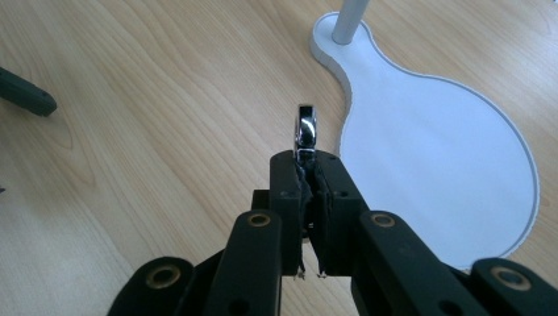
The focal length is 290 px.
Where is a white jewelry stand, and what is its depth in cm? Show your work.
Location: (434, 152)
Edges: (317, 60), (527, 234)
Size in pixels = sqrt((527 - 317)^2 + (234 - 60)^2) = 273 px
Actual size: about 22.8 cm
Depth = focal length * actual size / size in pixels = 290 * 22.8 / 273 = 24.2 cm
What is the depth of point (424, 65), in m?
0.287
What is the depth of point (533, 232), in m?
0.237
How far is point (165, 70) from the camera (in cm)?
26.5
